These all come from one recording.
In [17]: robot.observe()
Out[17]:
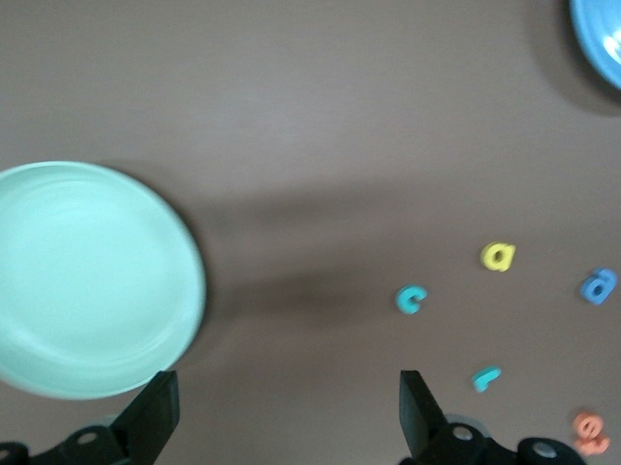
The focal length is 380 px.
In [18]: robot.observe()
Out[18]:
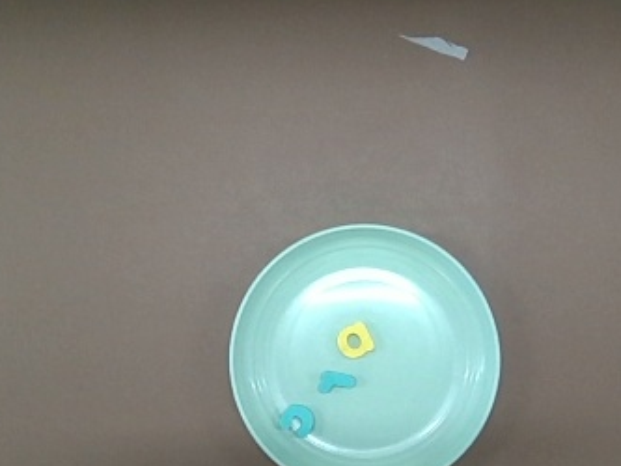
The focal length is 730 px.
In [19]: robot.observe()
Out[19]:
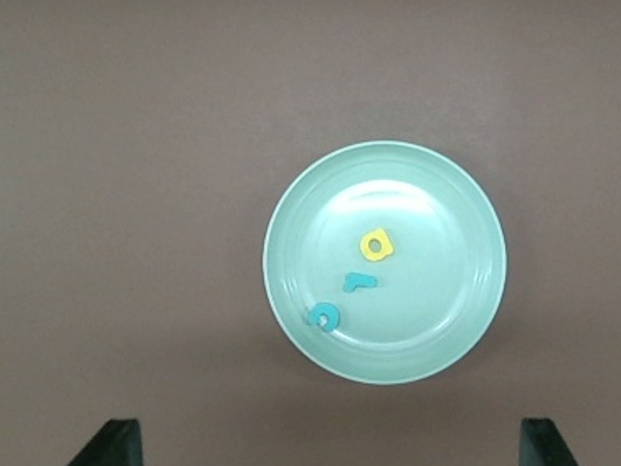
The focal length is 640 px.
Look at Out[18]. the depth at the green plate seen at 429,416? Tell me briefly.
Estimated at 530 mm.

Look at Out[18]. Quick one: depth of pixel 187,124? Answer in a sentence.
It's about 575 mm away.

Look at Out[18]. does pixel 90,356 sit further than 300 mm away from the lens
Yep

